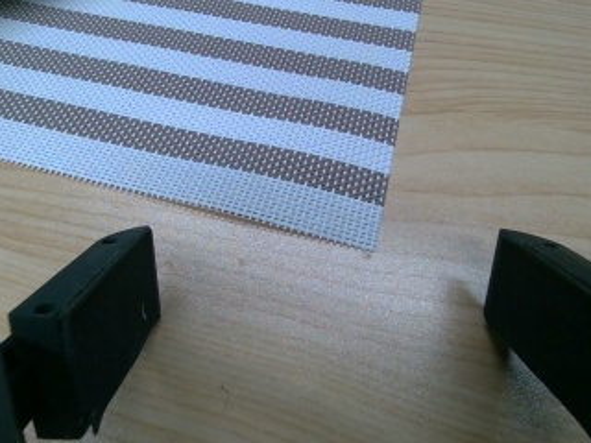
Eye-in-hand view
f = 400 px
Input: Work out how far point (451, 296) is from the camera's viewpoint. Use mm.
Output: Approximately 103 mm
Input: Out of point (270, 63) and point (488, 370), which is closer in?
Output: Point (488, 370)
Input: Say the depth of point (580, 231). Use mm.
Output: Approximately 113 mm
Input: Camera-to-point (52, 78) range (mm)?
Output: Approximately 137 mm
